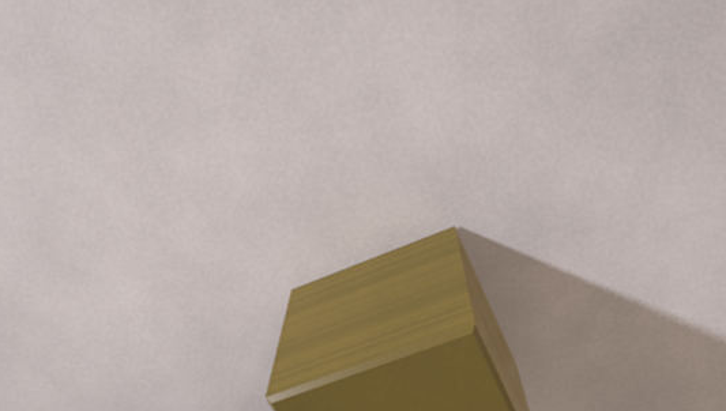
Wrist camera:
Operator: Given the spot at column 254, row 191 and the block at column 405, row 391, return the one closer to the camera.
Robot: the block at column 405, row 391
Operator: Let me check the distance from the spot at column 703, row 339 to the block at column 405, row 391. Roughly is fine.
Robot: 8 centimetres
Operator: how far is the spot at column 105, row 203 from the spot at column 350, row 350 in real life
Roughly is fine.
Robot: 6 centimetres
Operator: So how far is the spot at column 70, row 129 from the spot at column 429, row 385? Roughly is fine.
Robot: 9 centimetres
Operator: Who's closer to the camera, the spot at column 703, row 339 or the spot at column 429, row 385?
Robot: the spot at column 429, row 385
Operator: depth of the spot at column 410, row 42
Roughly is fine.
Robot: 13 centimetres
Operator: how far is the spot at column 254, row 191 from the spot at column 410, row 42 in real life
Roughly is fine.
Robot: 4 centimetres
